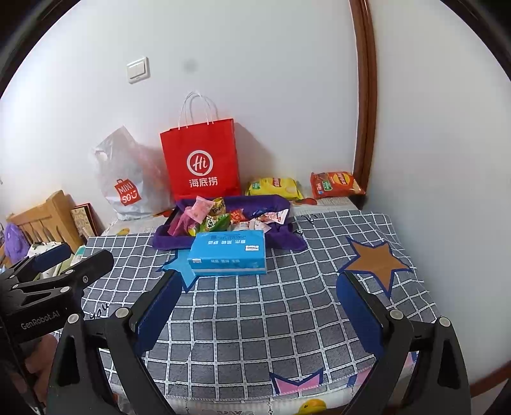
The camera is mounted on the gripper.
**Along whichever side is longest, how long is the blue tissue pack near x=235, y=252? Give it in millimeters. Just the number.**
154

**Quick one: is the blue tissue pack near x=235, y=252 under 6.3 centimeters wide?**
nope

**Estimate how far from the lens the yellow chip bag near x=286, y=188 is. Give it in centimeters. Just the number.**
66.0

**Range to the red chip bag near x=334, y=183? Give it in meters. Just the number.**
0.667

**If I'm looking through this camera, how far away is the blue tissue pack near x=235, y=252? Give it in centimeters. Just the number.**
37.6

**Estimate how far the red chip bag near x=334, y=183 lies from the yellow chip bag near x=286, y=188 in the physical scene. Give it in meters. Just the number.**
0.180

